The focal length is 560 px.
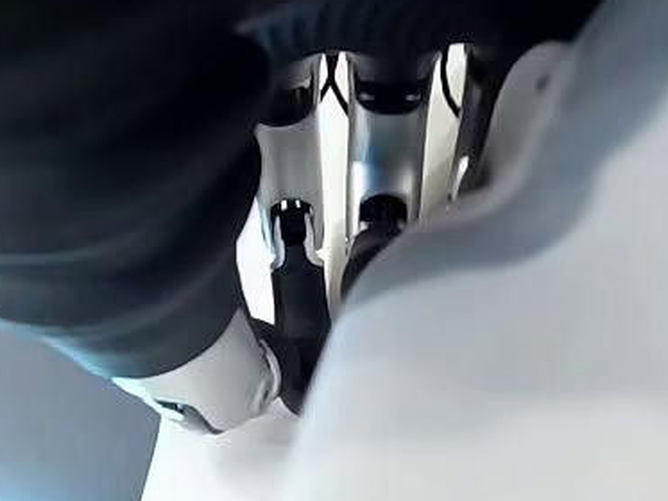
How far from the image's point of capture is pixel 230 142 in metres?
0.07

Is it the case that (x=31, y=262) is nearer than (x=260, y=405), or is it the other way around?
(x=31, y=262)

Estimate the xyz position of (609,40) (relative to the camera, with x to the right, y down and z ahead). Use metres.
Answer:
(0.040, -0.030, 0.091)

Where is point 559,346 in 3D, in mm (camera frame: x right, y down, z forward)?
(35, 15, 88)

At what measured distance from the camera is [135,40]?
5.3 cm

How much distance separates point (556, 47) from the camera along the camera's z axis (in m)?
0.10

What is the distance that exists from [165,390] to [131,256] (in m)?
0.03

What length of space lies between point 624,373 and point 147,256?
2.71 inches

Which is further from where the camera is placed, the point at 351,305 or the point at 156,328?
the point at 351,305

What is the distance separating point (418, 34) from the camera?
8.6 centimetres

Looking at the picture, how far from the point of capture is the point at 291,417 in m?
0.13

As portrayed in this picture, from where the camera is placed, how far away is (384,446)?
9.3 centimetres

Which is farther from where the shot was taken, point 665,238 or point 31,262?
point 665,238

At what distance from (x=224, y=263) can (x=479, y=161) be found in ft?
0.19

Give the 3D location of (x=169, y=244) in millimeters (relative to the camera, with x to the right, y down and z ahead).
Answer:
(-20, -1, 70)

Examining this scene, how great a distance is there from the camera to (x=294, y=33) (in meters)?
0.08

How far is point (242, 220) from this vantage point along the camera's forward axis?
0.260 ft

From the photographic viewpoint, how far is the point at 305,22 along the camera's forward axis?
79 mm

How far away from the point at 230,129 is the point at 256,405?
0.07 metres

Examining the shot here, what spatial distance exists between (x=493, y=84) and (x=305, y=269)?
0.176 feet
